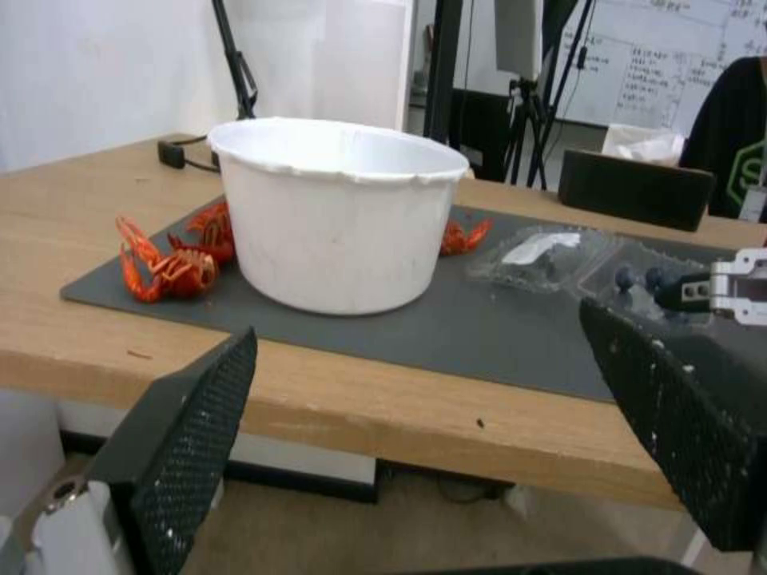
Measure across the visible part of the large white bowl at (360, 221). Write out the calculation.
True span ≈ 17.3 cm
Edge pixels: (229, 202), (442, 234)
Span in the image = √((442 - 229)² + (234 - 202)²) = 215 px
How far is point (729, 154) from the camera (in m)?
1.618
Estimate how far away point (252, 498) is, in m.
1.087
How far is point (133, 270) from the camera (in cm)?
30.2
